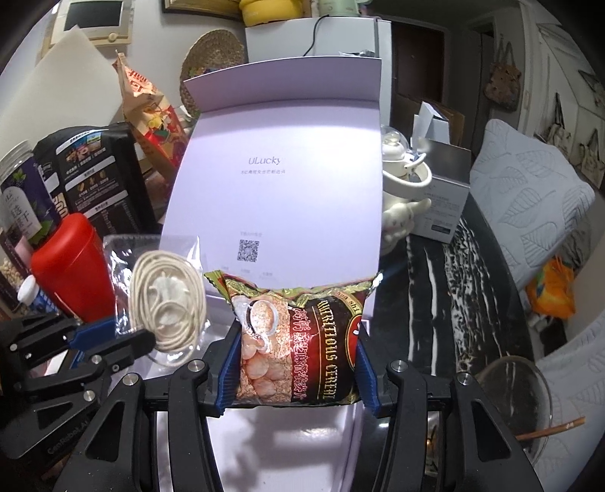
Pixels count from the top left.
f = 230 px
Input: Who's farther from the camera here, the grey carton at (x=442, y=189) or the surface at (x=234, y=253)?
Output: the grey carton at (x=442, y=189)
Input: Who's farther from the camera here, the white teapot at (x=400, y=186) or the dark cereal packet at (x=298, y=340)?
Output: the white teapot
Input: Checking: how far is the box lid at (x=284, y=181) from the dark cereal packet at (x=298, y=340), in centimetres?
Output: 15.5 centimetres
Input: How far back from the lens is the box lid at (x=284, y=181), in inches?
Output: 8.1 inches
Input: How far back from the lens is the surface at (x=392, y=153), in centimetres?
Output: 20.4 centimetres
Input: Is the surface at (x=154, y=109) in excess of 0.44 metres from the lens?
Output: no
